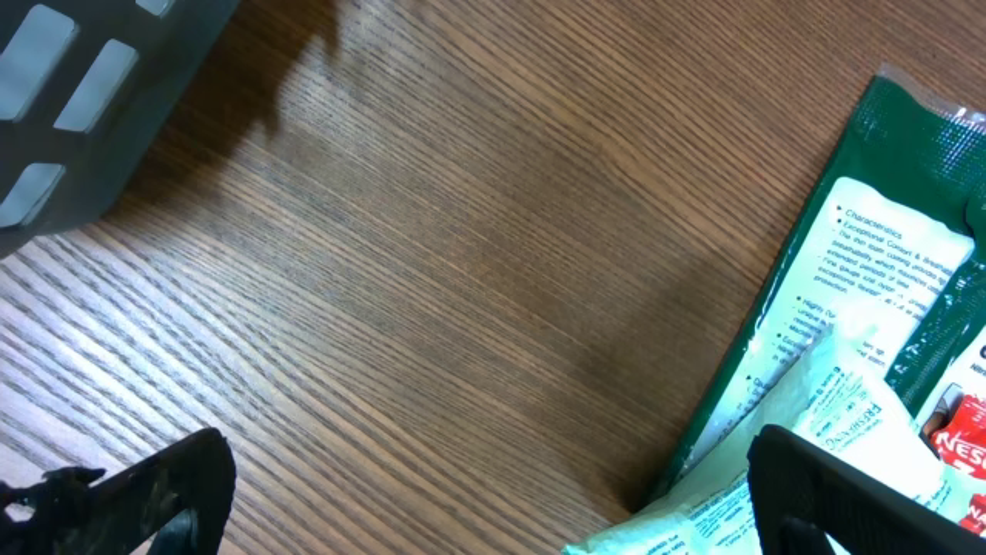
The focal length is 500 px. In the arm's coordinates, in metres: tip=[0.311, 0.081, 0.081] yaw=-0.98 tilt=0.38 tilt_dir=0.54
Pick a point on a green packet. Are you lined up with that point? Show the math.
Green packet: at (882, 245)
Spot straight below the gripper: (486, 349)
Offset right in the image ≈ 0.139 m
Offset up in the image ≈ 0.040 m
Image right, in the arm's axes = (cos(yaw), sin(yaw)) = (cos(-0.98), sin(-0.98)) = (0.557, -0.830)
Image up, in the arm's axes = (-sin(yaw), cos(yaw)) = (0.830, 0.557)
Move = offset right × image right + offset up × image up = 0.139 × (0.557, -0.830) + 0.040 × (0.830, 0.557) = (0.111, -0.093) m
New position = tip + move = (0.311, 0.081) + (0.111, -0.093) = (0.422, -0.012) m
Length of the move = √(0.111² + (-0.093)²) = 0.145 m
Lined up (within 0.02 m)? 0.145 ≥ 0.02, so no
